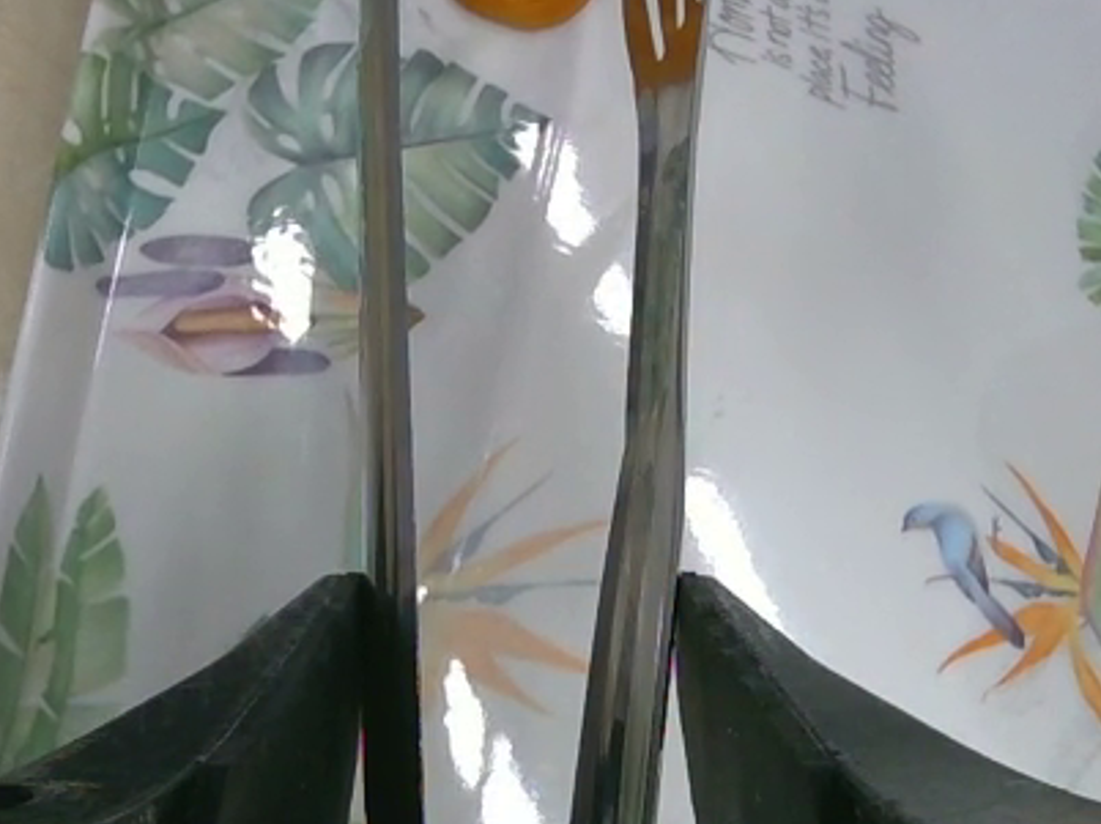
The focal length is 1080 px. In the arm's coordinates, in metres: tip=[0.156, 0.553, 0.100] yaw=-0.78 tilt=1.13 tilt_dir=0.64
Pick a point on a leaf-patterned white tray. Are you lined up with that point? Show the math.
Leaf-patterned white tray: pixel (992, 439)
Spot straight below the gripper: (413, 638)
Gap right in the picture ≈ 0.142 m
Gap up in the picture ≈ 0.052 m
Picture right, in the arm's axes = (cos(yaw), sin(yaw)) = (cos(-0.78), sin(-0.78)) = (0.711, -0.703)
Picture up, in the arm's axes = (-sin(yaw), cos(yaw)) = (0.703, 0.711)
Move = gap right × picture right + gap up × picture up = 0.142 × (0.711, -0.703) + 0.052 × (0.703, 0.711) = (0.138, -0.063) m
New position = tip + move = (0.156, 0.553) + (0.138, -0.063) = (0.294, 0.490) m
Distance to move = √(0.138² + (-0.063)²) = 0.152 m
Lined up (within 0.02 m)? 0.152 ≥ 0.02, so no
